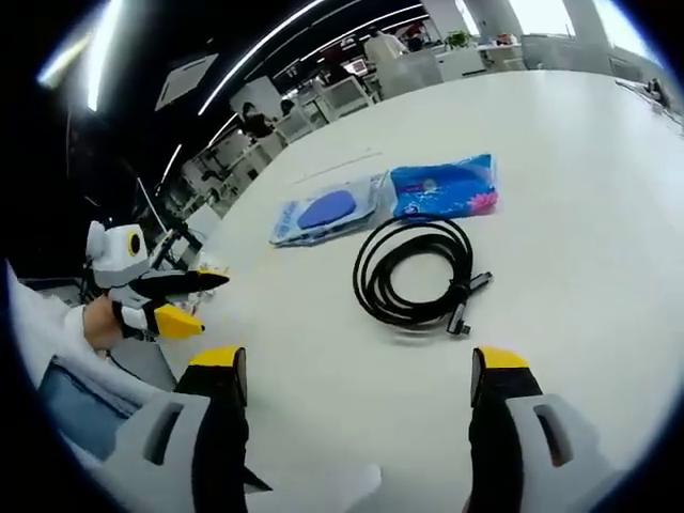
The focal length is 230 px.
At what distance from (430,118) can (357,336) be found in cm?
52.2

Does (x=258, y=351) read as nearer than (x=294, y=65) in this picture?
Yes

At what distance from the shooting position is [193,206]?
4.470 metres

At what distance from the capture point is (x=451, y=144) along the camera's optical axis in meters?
0.339

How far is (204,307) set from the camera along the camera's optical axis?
41.0 cm

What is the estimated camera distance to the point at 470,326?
0.153 m

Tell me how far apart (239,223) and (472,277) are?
655 mm

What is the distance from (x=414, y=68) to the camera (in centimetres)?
112.5

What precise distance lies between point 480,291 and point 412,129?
0.431 m

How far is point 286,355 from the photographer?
223 mm

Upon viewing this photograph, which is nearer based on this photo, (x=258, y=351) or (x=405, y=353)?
(x=405, y=353)

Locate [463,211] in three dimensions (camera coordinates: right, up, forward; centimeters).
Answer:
(12.0, 4.2, 22.5)

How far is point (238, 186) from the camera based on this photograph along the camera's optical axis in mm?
4487

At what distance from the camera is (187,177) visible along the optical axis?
4201mm

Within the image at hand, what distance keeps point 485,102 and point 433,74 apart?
1.042m

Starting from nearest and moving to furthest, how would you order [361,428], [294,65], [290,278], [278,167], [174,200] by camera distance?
1. [361,428]
2. [290,278]
3. [278,167]
4. [294,65]
5. [174,200]

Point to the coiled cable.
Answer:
(414, 273)

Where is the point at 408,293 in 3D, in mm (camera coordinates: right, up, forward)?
(51, -41, 204)
